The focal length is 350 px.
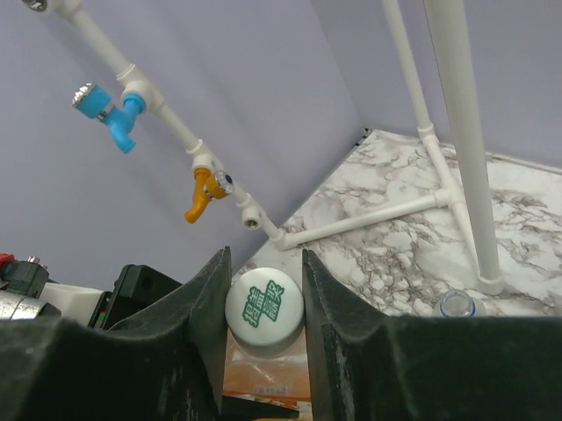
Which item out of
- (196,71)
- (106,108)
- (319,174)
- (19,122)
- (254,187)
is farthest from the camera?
(319,174)

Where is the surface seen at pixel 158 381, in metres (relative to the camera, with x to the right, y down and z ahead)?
(-0.024, 0.032, 0.064)

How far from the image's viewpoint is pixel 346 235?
732mm

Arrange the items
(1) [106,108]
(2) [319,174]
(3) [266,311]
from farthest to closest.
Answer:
(2) [319,174]
(1) [106,108]
(3) [266,311]

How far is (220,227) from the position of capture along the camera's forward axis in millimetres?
784

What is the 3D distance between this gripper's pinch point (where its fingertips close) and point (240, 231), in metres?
0.678

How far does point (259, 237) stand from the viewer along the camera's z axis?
33.93 inches

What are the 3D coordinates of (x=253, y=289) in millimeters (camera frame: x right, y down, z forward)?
(-11, 28, 125)

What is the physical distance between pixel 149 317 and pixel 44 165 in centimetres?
59.1

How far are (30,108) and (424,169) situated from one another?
72.6 centimetres

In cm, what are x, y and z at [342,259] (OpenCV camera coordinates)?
(11.9, 9.4, 70.1)

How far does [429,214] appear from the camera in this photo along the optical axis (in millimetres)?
668

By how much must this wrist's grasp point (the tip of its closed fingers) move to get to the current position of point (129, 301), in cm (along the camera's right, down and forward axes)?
(-8.6, 3.3, 5.5)

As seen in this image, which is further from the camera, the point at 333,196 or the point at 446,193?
the point at 333,196

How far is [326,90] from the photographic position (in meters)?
0.831

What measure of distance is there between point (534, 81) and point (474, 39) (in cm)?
11.3

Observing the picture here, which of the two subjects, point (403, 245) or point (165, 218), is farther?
point (165, 218)

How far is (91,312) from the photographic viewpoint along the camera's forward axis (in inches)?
8.10

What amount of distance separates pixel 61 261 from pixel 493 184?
2.640 ft

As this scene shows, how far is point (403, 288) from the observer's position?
0.600 m

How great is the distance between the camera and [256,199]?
81.8 cm

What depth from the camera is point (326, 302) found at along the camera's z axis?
0.289ft

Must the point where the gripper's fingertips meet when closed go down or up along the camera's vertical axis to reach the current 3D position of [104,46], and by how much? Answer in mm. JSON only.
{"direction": "up", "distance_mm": 240}

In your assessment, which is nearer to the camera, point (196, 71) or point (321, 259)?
point (196, 71)

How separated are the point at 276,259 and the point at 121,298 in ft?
1.930

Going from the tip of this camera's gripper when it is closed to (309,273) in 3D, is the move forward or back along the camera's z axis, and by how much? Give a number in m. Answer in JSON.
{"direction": "back", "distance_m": 0.032}

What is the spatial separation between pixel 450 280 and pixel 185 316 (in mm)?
580
